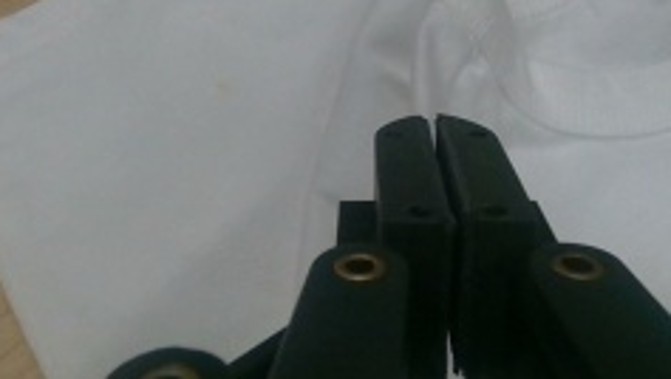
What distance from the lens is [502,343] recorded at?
0.254 ft

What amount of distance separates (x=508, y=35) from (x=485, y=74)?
0.014 m

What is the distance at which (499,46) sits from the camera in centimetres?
16.0

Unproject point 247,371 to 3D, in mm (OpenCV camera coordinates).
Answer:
(-9, 19, 67)

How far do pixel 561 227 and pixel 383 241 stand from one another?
0.088 m

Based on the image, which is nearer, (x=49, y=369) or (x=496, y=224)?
(x=496, y=224)

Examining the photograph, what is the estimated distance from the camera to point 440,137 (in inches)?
3.95

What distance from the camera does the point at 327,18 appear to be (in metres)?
0.200

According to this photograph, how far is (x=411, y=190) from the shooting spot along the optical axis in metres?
0.085

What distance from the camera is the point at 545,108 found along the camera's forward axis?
165 mm

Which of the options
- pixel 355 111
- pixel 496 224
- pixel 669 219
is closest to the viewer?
pixel 496 224

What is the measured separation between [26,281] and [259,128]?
7.1 centimetres

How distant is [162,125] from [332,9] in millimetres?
68

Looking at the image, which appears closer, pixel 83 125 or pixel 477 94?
pixel 477 94

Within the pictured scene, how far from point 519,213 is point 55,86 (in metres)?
0.163

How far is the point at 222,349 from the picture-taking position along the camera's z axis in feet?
0.469

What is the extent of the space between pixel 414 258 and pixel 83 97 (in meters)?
0.145

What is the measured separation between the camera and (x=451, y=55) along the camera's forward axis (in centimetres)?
15.1

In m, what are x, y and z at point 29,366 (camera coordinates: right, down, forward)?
(-0.070, 0.040, 0.149)

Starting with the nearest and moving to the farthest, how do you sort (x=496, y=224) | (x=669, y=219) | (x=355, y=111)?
(x=496, y=224) < (x=669, y=219) < (x=355, y=111)

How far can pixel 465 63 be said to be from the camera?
6.05 inches

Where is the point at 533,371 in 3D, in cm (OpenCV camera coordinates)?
(2.3, 2.1, 7.1)

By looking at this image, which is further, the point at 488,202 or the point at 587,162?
the point at 587,162
